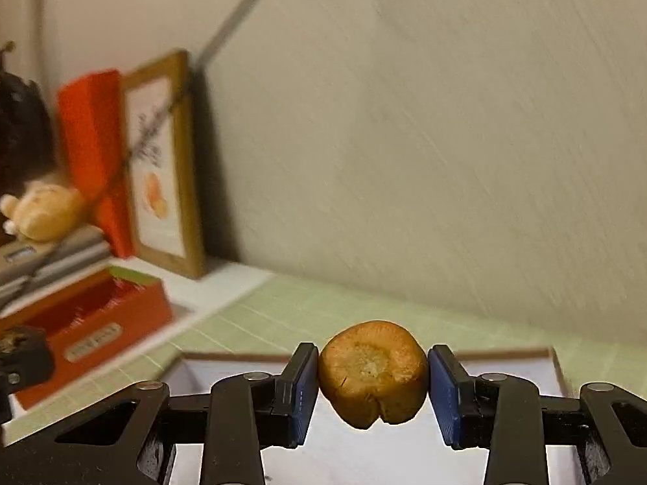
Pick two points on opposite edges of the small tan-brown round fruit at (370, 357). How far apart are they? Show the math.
Actual span ≈ 2.8 cm
Edge pixels: (365, 322), (380, 418)
Apparent span = √((380 − 365)² + (418 − 322)²) = 97 px
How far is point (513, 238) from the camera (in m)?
0.459
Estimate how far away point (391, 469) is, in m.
0.305
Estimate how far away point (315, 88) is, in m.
0.546
